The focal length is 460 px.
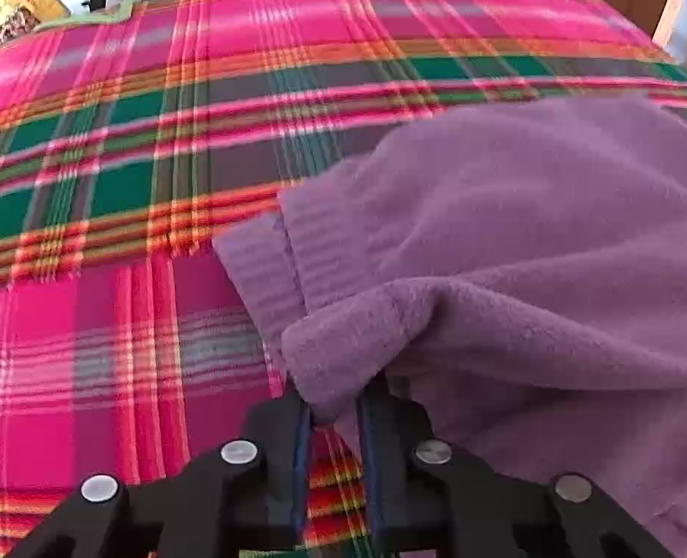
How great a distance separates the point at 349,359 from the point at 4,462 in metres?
0.151

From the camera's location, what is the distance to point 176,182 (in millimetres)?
216

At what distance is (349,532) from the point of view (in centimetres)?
13.4

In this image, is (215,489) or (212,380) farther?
(212,380)

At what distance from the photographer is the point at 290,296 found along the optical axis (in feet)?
0.521

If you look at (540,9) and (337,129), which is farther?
(540,9)

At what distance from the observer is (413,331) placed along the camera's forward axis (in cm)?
10.4

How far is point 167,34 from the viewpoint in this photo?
0.311m

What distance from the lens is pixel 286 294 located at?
0.522 feet

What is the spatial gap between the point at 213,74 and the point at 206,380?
211 millimetres

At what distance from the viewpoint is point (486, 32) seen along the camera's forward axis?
32.8cm

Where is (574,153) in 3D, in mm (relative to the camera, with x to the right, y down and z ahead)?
(85, -44, 146)

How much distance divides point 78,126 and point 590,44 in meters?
0.437

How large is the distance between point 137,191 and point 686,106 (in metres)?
0.432

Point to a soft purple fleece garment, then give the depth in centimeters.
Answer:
[563,243], 13.2 centimeters

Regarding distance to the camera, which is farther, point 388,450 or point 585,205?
point 585,205

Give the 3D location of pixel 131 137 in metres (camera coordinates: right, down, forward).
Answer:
(-0.125, -0.081, 0.236)

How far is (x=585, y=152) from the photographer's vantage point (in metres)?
0.145
